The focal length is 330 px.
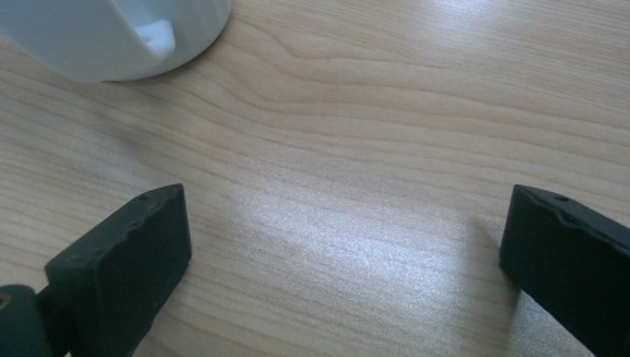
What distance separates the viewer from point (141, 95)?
0.126 metres

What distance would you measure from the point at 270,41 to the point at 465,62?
0.082 metres

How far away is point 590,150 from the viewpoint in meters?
0.115

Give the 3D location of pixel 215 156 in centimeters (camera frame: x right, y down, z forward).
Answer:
(-3.5, -0.8, 11.4)

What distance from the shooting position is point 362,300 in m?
0.093

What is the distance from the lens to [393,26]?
14.3cm

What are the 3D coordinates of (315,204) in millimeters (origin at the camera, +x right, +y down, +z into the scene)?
(0, 9, 106)

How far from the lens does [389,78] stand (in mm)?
130

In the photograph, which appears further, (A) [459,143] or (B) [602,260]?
(A) [459,143]

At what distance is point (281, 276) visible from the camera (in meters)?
0.096

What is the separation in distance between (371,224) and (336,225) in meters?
0.011

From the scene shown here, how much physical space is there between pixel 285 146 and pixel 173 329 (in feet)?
0.216

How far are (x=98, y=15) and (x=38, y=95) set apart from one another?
0.089 m

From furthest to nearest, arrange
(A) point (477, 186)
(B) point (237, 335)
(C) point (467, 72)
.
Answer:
(C) point (467, 72), (A) point (477, 186), (B) point (237, 335)

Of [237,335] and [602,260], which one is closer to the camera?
[602,260]

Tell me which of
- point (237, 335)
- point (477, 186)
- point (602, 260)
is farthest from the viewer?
point (477, 186)

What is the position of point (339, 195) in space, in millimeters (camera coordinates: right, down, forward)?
(8, 6, 107)

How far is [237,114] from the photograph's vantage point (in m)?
0.122

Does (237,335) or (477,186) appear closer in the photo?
(237,335)

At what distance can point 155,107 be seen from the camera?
0.404 feet

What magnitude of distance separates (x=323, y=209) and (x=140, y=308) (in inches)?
2.28

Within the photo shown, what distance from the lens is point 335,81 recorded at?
0.129 m

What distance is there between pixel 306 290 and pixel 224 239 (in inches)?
1.17
